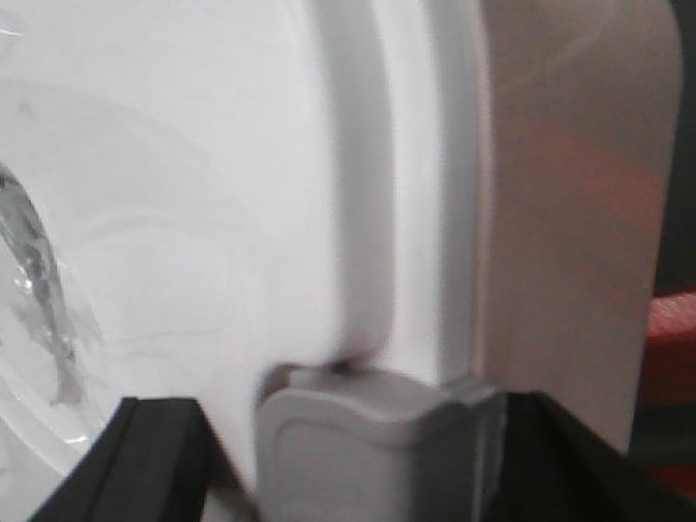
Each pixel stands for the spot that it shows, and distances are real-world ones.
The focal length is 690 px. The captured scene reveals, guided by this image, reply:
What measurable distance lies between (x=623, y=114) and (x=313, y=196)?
0.174 ft

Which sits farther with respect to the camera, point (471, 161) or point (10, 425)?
point (10, 425)

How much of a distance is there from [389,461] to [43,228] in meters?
0.107

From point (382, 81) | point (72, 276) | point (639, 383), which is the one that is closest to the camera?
point (382, 81)

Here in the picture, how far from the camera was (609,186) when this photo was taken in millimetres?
108

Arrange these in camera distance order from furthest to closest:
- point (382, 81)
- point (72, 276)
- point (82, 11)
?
1. point (72, 276)
2. point (82, 11)
3. point (382, 81)

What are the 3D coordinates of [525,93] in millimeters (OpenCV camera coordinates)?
(22, -21, 87)

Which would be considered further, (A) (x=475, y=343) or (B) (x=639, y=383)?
(B) (x=639, y=383)

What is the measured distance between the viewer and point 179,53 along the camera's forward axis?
3.61 inches

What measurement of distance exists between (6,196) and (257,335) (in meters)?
0.093

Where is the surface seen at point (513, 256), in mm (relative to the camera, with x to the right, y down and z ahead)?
(22, -1, 93)

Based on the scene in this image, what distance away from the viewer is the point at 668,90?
0.116 m

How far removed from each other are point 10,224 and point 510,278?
12.8 cm

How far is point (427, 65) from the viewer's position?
0.078 metres

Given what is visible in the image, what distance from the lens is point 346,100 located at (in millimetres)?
78

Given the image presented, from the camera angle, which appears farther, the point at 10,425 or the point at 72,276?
the point at 10,425

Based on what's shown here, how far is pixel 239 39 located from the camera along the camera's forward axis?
8.4 cm

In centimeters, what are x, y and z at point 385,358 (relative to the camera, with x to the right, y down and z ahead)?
(0.5, 1.3, 9.0)

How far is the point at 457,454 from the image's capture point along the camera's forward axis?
0.288ft

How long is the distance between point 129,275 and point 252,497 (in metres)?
0.048

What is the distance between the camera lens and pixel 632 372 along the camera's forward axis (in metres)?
0.135

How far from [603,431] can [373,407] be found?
0.070 meters

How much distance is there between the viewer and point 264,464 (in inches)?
3.94
